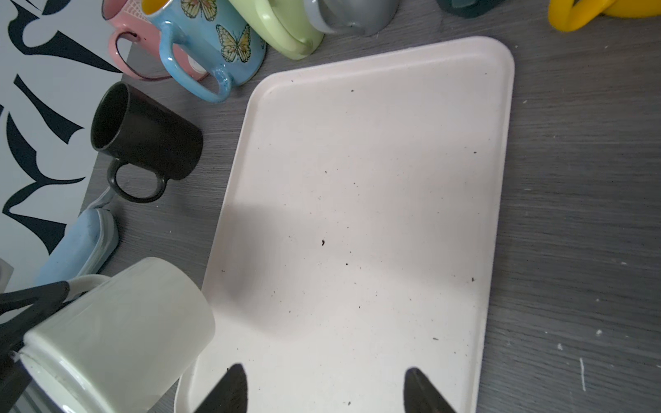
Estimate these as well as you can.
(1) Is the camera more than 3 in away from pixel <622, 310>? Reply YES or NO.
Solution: YES
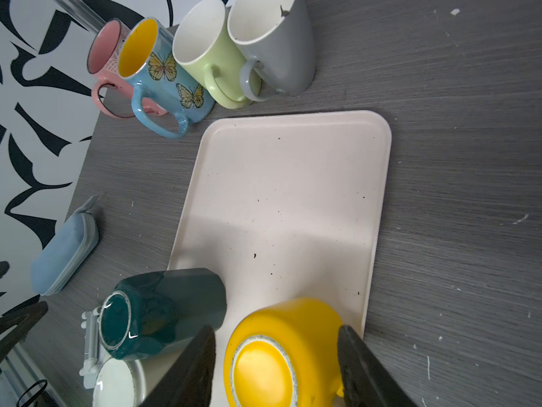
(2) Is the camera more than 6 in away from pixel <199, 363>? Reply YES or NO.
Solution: NO
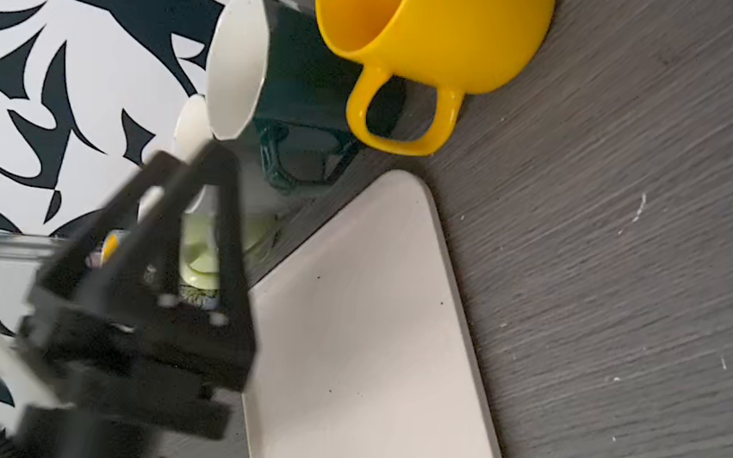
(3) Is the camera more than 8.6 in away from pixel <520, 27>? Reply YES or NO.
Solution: YES
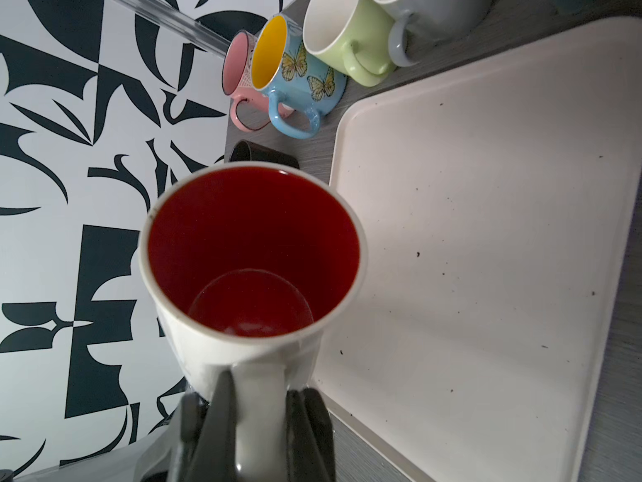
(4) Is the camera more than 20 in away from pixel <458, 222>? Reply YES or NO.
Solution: NO
